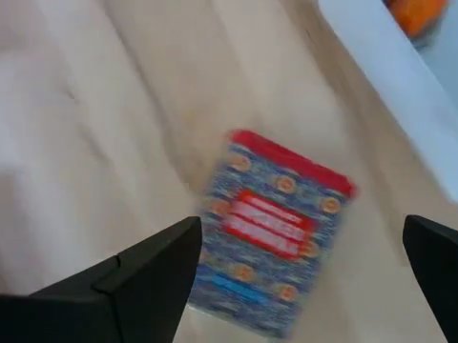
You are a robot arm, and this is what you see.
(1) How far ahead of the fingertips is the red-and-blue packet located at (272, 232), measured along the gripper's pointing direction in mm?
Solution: About 25mm
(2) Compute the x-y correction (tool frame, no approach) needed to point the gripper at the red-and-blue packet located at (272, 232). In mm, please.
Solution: 12mm to the left; 16mm down
